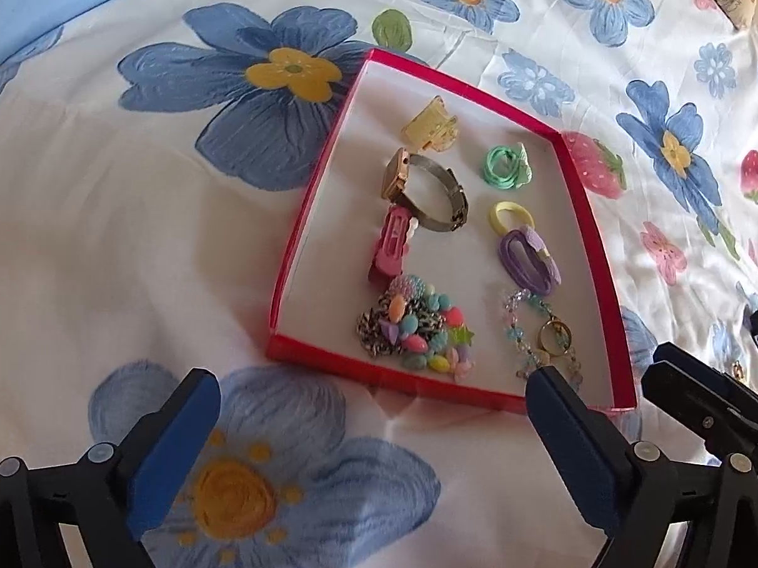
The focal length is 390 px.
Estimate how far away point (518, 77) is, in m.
0.417
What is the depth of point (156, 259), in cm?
15.9
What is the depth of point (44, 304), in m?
0.135
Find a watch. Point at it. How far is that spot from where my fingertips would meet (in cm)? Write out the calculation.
Where the fingertips would meet: at (372, 364), depth ≈ 13.1 cm
Watch: at (395, 177), depth ≈ 23.0 cm
Forward = object depth − fingertip depth = 23.0 − 13.1 = 9.9 cm
Right of the fingertips ≈ 1.4 cm
Down from the fingertips ≈ -8.7 cm
Straight-line distance = √(forward² + right² + down²) = √(9.9² + 1.4² + (-8.7)²) = 13.3 cm
